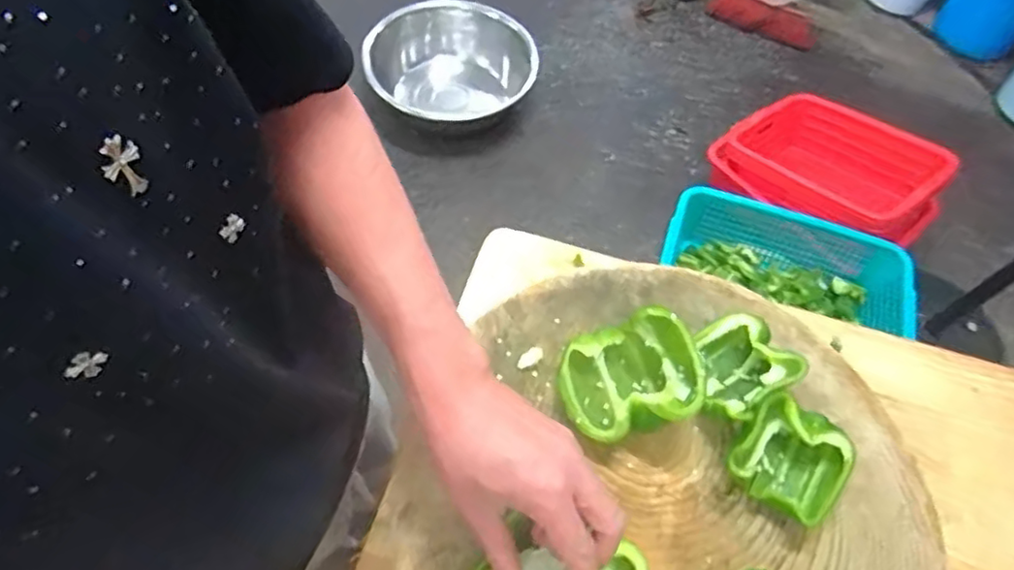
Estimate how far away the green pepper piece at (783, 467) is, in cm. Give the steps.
Endpoints: (741, 427), (841, 492)
Real span ≈ 9.1 cm
Span in the image = sqrt((841 - 741)^2 + (492 - 427)^2) = 119 px
Focal length ≈ 640 px
Distance = focal length * real span / span in the image = 640 * 9.1 / 119 = 48.9 cm
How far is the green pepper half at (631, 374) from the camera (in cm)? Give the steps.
Endpoints: (562, 403), (699, 355)
Real span ≈ 11.4 cm
Span in the image = sqrt((699 - 562)^2 + (403 - 355)^2) = 145 px
Distance = focal length * real span / span in the image = 640 * 11.4 / 145 = 50.3 cm
